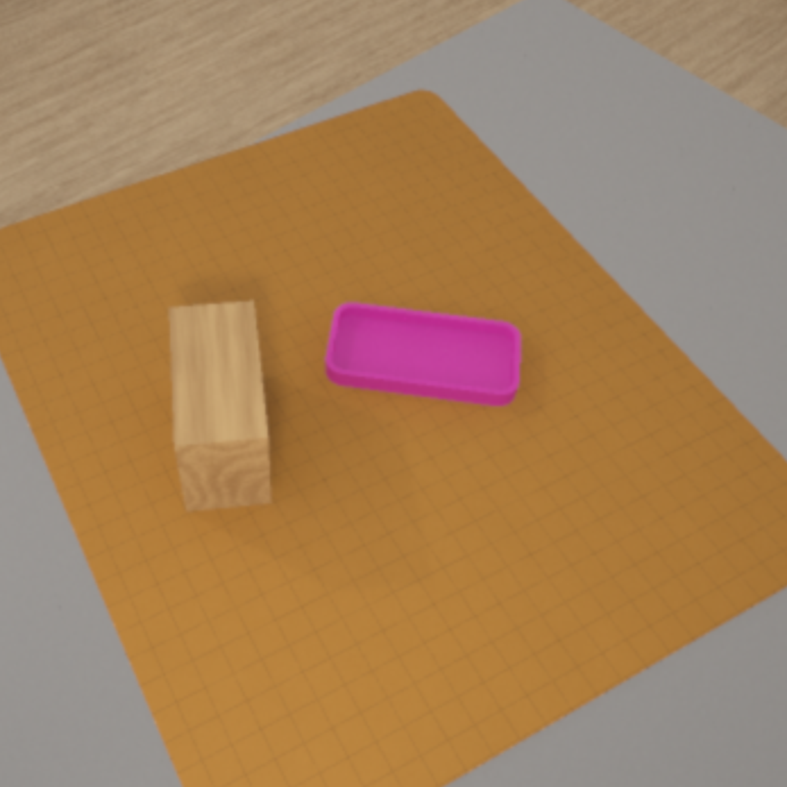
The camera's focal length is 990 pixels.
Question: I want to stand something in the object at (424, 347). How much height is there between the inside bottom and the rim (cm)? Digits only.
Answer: 0.8

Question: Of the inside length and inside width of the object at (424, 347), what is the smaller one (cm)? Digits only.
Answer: 4.7

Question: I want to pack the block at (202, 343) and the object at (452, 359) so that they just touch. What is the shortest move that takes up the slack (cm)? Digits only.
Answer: 3.9

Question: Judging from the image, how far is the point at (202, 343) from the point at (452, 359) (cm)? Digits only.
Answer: 15.6

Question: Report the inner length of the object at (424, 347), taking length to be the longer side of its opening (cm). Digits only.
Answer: 10.4

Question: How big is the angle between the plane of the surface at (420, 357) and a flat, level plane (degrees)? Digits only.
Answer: 0

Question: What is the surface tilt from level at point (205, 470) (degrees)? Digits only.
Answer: 90

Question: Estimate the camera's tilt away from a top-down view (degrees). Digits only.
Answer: 36

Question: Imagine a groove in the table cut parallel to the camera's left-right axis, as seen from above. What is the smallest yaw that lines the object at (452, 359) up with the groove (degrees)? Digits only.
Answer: 6

